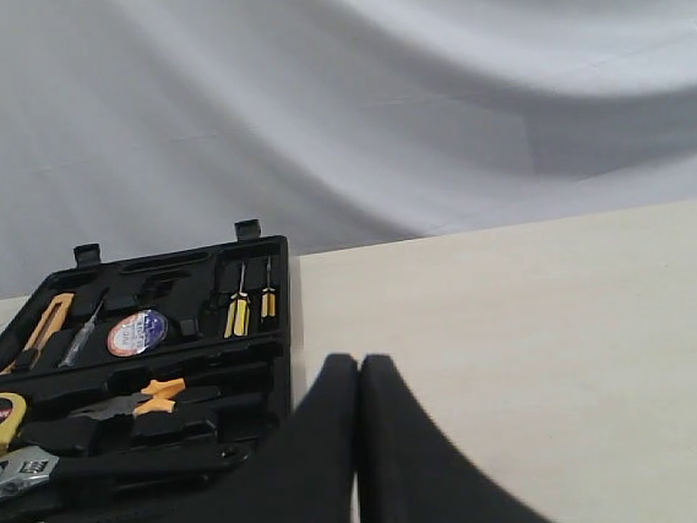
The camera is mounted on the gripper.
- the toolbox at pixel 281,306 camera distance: 52.8 centimeters
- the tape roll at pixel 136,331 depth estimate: 52.3 centimeters
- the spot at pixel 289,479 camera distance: 7.2 centimeters
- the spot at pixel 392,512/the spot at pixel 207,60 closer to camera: The spot at pixel 392,512
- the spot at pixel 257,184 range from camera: 80.9 centimeters
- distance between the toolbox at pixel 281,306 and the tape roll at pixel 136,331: 12.6 centimeters
